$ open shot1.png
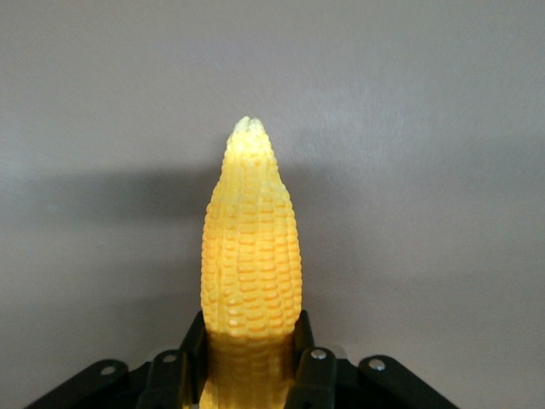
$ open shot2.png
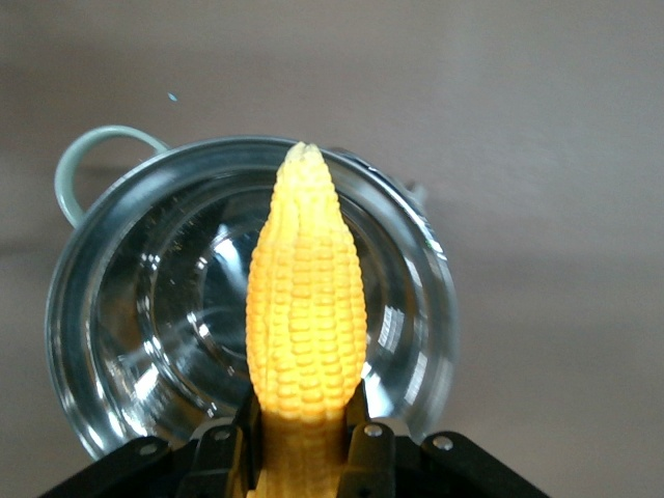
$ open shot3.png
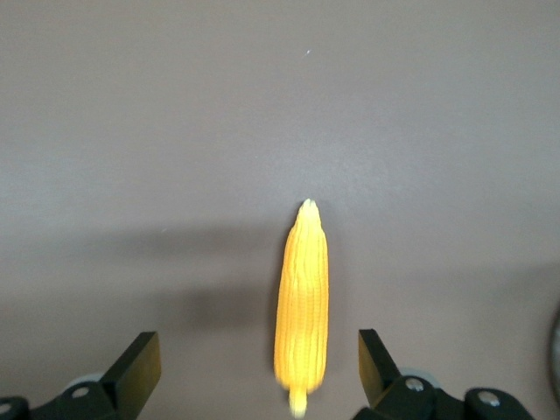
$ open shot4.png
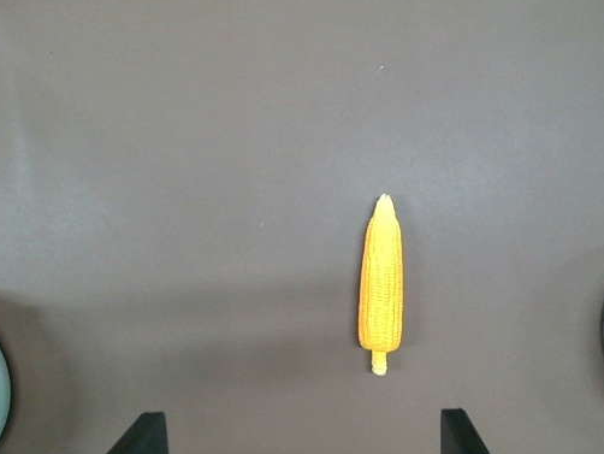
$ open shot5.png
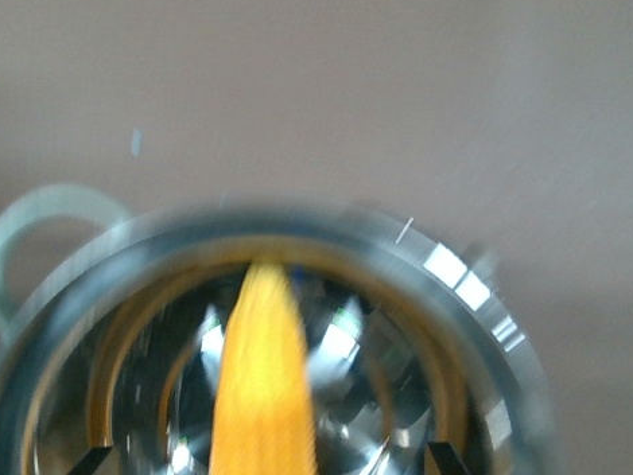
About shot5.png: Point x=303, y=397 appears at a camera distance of 0.187 m.
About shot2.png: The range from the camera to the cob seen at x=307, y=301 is 0.127 m.
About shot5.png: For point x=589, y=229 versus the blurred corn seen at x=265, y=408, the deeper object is point x=589, y=229.
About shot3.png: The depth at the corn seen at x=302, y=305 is 0.309 m.
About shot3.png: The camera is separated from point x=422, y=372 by 0.353 m.
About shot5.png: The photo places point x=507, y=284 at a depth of 0.334 m.
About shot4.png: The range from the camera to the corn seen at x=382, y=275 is 0.516 m.
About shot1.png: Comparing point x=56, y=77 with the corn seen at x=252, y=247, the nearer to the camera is the corn seen at x=252, y=247.
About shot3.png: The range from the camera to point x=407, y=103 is 0.343 m.
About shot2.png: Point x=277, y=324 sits 0.127 m from the camera.
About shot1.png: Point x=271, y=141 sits 0.171 m from the camera.
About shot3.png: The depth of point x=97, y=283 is 0.345 m.
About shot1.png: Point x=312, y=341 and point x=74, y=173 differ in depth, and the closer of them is point x=312, y=341.
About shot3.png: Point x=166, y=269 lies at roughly 0.346 m from the camera.
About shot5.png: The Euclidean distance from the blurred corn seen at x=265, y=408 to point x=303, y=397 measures 0.015 m.
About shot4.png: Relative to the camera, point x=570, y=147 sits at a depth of 0.525 m.
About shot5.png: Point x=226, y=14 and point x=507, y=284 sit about 0.248 m from each other.
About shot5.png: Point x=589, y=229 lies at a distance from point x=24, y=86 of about 0.373 m.
